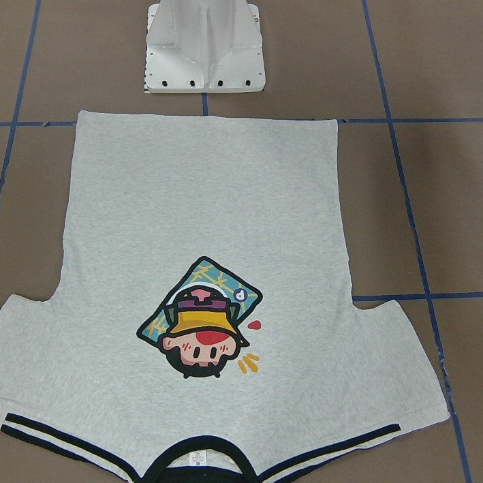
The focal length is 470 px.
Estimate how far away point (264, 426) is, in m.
0.750
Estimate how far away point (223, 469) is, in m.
0.722
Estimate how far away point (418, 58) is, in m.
1.112
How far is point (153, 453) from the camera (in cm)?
72.4
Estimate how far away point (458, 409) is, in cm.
77.9
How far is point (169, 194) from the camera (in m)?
0.918
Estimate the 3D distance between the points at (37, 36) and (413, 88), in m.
0.867
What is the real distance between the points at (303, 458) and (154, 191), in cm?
54.3
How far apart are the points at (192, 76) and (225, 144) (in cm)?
18.7
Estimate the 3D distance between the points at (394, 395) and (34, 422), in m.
0.579
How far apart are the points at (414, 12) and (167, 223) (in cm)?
83.3
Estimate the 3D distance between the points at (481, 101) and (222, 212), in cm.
65.6
